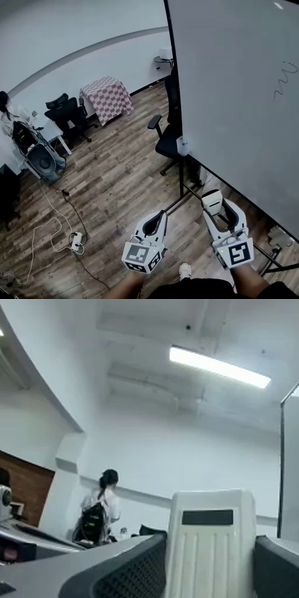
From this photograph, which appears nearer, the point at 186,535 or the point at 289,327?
the point at 186,535

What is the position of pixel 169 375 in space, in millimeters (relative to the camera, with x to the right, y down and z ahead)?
(264, -1163, 2843)

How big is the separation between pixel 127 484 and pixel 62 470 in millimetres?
1130

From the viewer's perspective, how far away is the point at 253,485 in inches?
103.30

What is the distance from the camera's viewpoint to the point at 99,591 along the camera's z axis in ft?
0.22

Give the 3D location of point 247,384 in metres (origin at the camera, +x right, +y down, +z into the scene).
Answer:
(1.430, -0.994, 2.429)

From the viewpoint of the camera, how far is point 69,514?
2.96m

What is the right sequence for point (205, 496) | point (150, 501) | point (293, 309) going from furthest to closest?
1. point (150, 501)
2. point (293, 309)
3. point (205, 496)

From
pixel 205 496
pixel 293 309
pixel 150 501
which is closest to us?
pixel 205 496

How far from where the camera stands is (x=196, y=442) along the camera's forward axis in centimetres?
294.8

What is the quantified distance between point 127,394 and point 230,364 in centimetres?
206.5

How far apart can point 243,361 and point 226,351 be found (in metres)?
0.28

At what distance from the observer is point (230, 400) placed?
278.7 centimetres

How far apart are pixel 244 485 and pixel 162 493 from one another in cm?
131.1

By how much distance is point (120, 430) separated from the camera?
125.18 inches

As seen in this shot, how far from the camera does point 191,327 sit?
2121mm

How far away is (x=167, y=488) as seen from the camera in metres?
2.78

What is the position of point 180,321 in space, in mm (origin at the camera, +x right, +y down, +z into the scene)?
(288, -1636, 2098)

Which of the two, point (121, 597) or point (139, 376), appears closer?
point (121, 597)

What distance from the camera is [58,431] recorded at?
11.283 ft

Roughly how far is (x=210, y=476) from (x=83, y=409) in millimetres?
2181

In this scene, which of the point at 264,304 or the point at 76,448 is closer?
the point at 264,304

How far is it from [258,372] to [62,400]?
7.760ft
